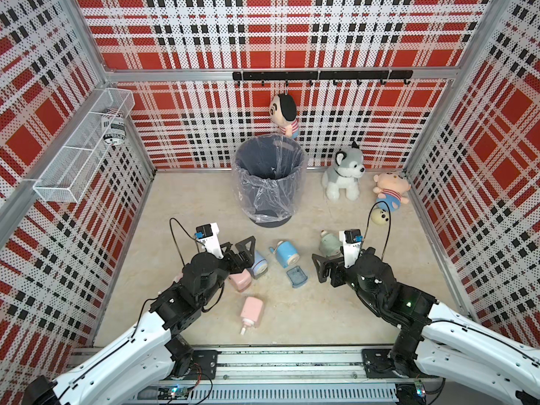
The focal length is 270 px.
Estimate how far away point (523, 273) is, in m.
0.718
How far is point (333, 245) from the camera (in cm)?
90.2
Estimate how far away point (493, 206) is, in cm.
81.3
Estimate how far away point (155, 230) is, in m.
1.040
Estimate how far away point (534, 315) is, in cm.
69.3
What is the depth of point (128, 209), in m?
1.105
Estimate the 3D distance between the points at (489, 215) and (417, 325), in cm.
52.6
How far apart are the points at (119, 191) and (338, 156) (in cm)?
83.6
